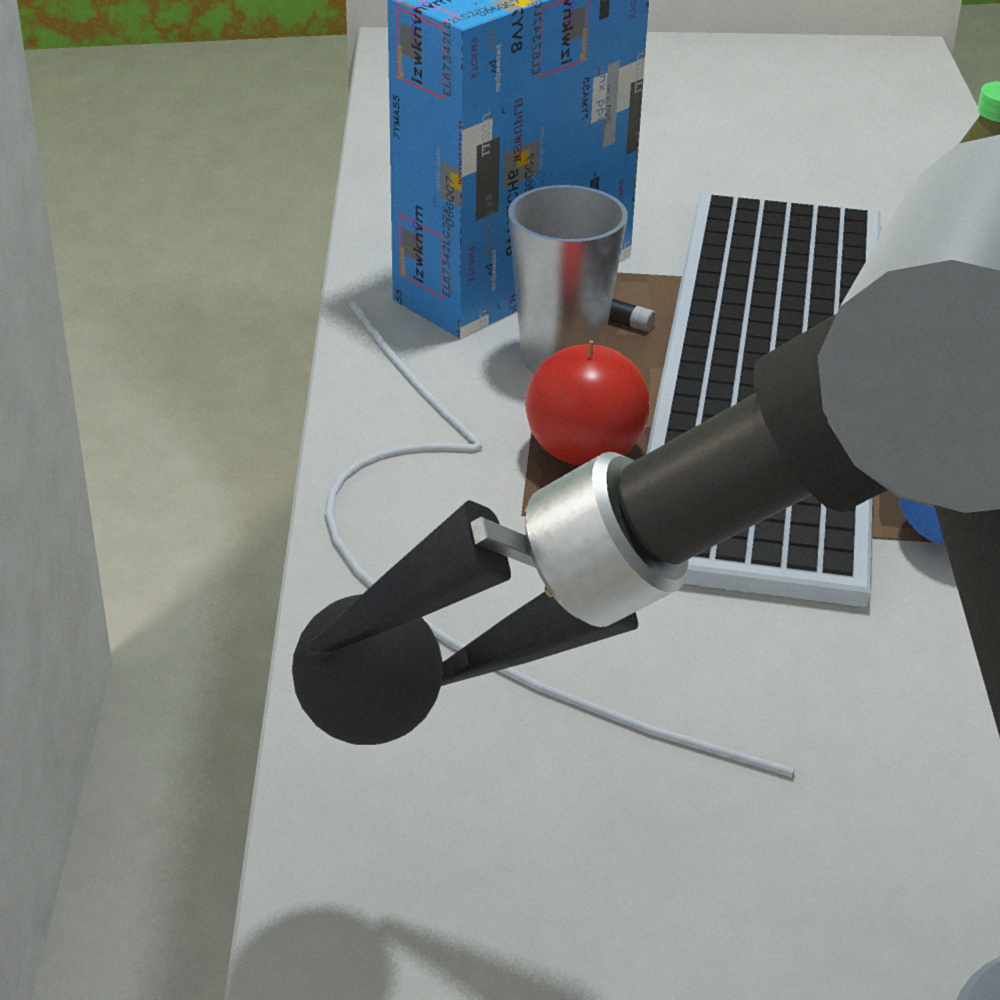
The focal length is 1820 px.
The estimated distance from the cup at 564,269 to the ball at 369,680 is 422 millimeters.
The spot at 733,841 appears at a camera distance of 833 millimeters.
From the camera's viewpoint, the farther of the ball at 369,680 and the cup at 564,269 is the cup.
